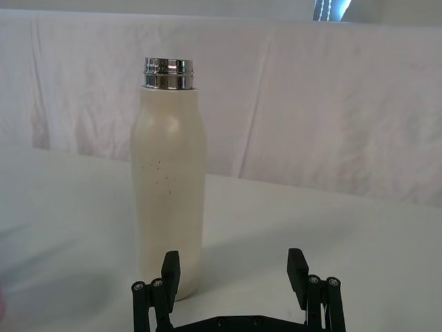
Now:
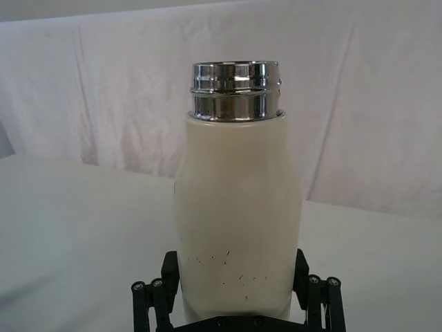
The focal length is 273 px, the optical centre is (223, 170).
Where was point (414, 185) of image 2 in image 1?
[314, 166]
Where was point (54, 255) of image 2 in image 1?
[19, 214]
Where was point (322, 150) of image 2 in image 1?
[248, 138]
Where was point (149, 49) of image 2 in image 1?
[105, 48]
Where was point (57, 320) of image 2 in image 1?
[30, 253]
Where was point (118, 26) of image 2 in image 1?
[76, 25]
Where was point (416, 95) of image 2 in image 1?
[312, 98]
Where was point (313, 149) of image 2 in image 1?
[242, 138]
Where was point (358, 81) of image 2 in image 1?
[273, 86]
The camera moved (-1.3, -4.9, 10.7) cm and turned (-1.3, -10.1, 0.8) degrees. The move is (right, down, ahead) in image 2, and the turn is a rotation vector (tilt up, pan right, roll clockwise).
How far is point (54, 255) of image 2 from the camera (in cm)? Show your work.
In image 1: (19, 214)
Lens distortion: small
With the camera's turn undone = (19, 214) rotated by (1.3, 10.1, -0.8) degrees = (87, 206)
Disparity in y = 206 - 255 = -49 px
Pixels from centre = 206 - 170 = 36 px
Depth = (focal length · move down - pixels from centre · move ahead) / disparity = (273 · (-4.9) - 36 · 10.7) / (-49) = (-1337.7 - 385.2) / (-49) = -1722.9 / (-49) = 35.2 cm
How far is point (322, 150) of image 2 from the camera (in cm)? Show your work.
In image 1: (248, 138)
Lens distortion: small
With the camera's turn undone = (248, 138) rotated by (1.3, 10.1, -0.8) degrees = (297, 130)
Disparity in x = 297 - 322 = -25 px
Pixels from centre = 297 - 223 = 74 px
Depth = (focal length · move right - pixels from centre · move ahead) / disparity = (273 · (-1.3) - 74 · 10.7) / (-25) = (-354.9 - 791.8) / (-25) = -1146.7 / (-25) = 45.9 cm
